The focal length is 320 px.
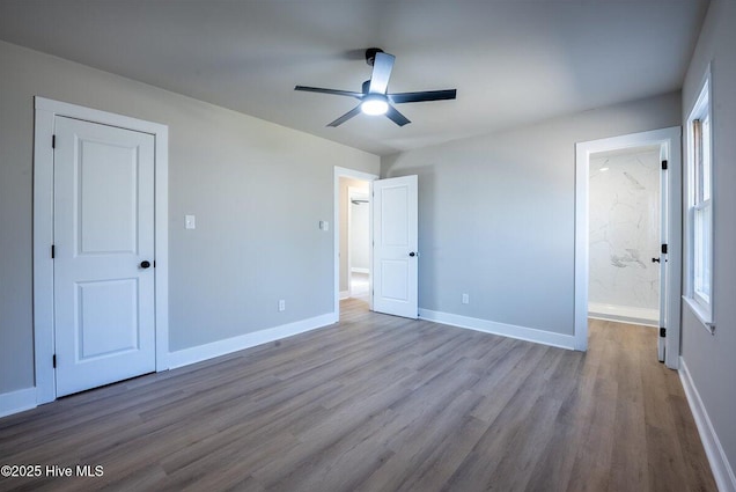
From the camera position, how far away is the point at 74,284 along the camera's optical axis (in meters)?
2.48

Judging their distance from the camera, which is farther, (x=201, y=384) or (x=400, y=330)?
(x=400, y=330)

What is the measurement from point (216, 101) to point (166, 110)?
0.46 m

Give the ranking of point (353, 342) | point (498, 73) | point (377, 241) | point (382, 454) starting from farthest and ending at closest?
point (377, 241)
point (353, 342)
point (498, 73)
point (382, 454)

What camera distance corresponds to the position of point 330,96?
2.97m

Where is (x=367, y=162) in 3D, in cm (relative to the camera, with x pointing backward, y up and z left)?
(-503, 131, 1)

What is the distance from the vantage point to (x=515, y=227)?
3.87 meters

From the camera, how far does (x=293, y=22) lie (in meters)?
1.99

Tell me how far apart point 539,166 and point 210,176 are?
11.8 feet

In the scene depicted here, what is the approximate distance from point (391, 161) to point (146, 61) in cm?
340

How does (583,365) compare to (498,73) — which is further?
(583,365)

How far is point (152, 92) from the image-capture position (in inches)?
111

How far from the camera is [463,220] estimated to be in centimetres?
433

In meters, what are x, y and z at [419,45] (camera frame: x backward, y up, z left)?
(-2.20, 1.38, -0.35)

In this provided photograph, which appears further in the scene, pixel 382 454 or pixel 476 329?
pixel 476 329

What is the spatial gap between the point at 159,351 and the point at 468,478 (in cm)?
273

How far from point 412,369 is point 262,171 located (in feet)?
8.71

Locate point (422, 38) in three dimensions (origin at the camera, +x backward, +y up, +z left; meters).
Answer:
(-2.12, 1.37, -0.36)

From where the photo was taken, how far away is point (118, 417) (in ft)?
7.18

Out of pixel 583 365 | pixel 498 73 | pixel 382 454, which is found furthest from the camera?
pixel 583 365

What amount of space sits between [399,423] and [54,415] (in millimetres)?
2366

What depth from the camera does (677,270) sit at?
113 inches

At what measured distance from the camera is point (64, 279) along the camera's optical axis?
7.97 ft
